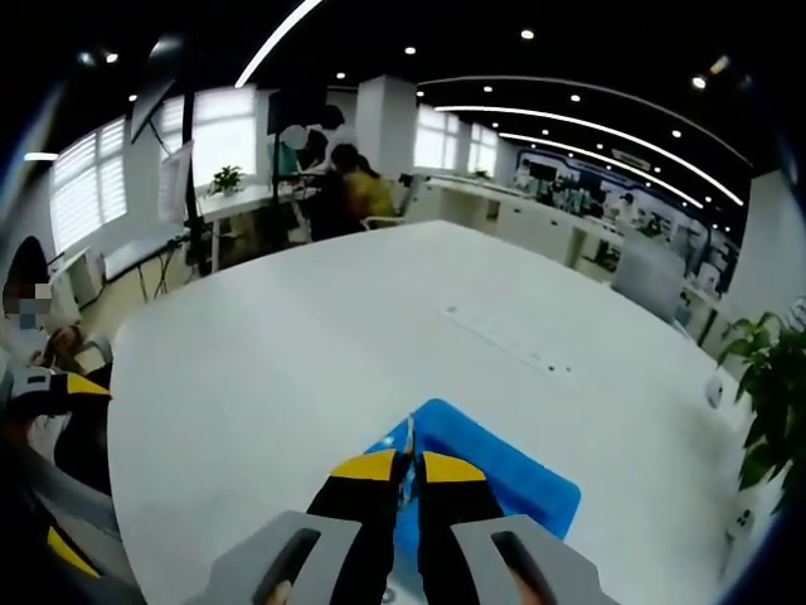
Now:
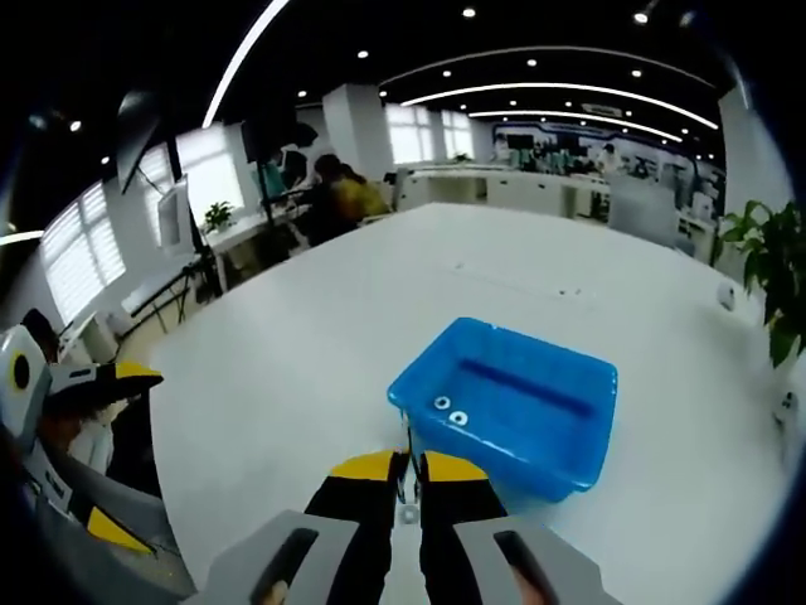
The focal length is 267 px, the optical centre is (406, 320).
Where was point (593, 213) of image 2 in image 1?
[598, 258]
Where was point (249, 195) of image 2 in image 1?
[263, 165]
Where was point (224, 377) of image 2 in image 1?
[184, 382]
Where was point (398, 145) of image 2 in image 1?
[422, 148]
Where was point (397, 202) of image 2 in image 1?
[407, 205]
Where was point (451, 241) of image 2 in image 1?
[449, 273]
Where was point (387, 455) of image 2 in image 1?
on the gripper
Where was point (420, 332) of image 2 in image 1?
[390, 386]
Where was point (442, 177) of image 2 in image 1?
[457, 190]
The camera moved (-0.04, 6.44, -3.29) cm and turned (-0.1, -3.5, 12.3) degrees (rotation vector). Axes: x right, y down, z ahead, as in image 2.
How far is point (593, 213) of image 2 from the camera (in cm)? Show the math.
In image 1: (598, 258)
Lens distortion: too large to triangulate
Depth ≈ 342.4 cm
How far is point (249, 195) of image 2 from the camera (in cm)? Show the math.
In image 1: (263, 165)
Lens distortion: too large to triangulate
Depth ≈ 346.3 cm
